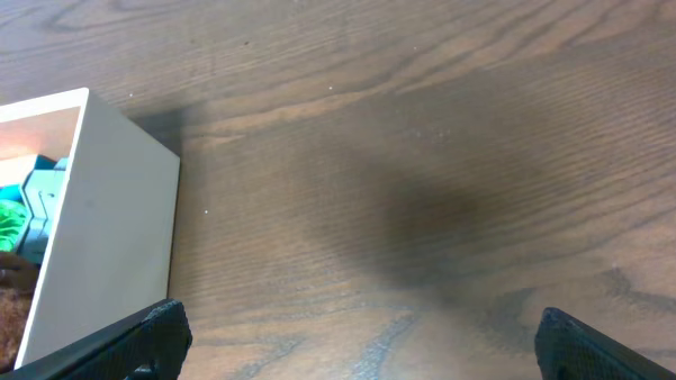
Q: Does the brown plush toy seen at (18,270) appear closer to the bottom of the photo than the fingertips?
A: No.
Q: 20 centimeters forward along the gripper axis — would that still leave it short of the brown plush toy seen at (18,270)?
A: No
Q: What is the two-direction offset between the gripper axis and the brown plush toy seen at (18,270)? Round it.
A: It's 21 centimeters left and 6 centimeters down in the gripper's frame.
